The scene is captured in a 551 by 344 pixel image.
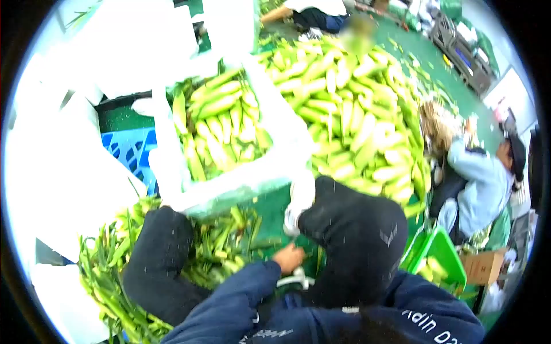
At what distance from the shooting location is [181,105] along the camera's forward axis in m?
0.638

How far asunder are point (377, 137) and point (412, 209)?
20.96 inches

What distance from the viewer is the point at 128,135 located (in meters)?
0.677

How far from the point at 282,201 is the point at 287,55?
966 mm

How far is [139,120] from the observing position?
2.800 ft

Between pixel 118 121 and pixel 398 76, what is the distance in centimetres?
182.6

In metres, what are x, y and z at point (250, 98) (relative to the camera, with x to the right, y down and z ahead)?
(-0.097, -0.305, 0.715)

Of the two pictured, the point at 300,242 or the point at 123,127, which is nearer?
the point at 300,242

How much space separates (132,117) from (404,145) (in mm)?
1640

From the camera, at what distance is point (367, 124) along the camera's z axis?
653mm

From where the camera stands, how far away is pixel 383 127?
2.168ft

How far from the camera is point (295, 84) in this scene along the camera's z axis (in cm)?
81.3

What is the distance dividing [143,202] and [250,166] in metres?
0.471

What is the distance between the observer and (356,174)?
27.72 inches

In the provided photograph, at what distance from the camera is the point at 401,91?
2.307 feet

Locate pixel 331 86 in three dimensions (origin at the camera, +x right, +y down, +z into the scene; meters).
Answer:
(0.275, -0.390, 0.732)

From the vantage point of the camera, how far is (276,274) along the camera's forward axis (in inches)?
17.08

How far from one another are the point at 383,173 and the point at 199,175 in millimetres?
743

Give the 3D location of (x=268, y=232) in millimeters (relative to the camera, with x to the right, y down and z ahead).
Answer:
(-20, 262, 699)
